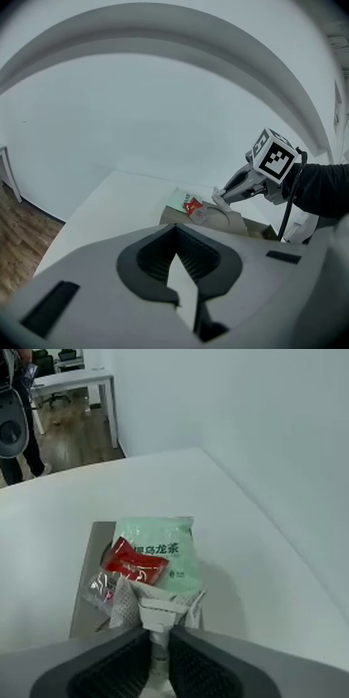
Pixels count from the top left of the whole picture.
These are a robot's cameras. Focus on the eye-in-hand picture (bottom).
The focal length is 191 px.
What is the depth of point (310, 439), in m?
0.218
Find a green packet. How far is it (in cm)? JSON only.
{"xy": [160, 549], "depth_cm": 19.4}
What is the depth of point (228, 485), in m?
0.394
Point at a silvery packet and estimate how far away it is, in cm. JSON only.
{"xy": [101, 589], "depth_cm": 17.3}
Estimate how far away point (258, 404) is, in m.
0.279
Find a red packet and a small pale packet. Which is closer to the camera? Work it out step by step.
Red packet: at (134, 565), depth ≈ 17.6 cm
Small pale packet: at (155, 616), depth ≈ 10.6 cm
Comparison: 10.6 < 17.6
Answer: small pale packet
